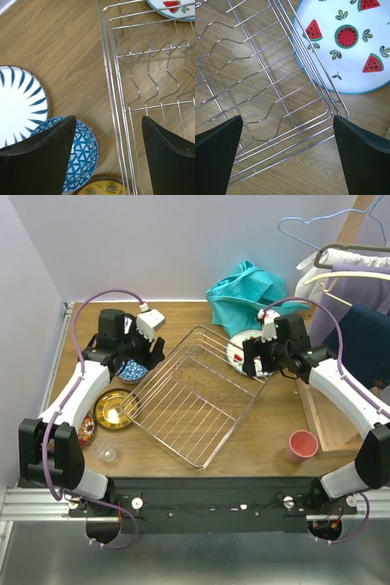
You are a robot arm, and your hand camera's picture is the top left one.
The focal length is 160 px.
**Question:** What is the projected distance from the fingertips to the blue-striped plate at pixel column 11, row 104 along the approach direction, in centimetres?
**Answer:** 12.7

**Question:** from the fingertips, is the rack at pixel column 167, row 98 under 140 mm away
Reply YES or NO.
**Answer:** NO.

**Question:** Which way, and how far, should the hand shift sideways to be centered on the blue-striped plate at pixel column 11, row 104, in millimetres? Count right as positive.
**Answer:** -216

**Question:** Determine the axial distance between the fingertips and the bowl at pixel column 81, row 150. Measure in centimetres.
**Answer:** 3.5

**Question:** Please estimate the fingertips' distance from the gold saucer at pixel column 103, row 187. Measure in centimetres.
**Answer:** 21.5

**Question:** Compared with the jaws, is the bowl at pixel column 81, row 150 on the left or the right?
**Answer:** left

